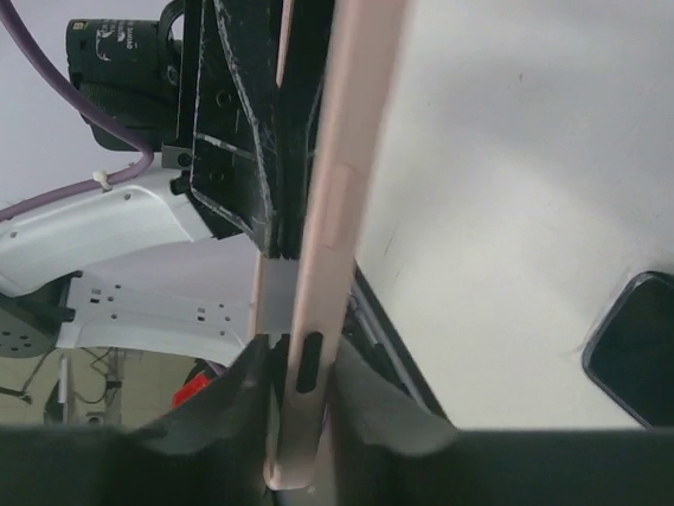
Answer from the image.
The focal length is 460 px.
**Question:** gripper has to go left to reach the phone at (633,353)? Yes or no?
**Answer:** No

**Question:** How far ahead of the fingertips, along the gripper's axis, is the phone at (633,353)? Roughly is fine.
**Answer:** 2 inches ahead.

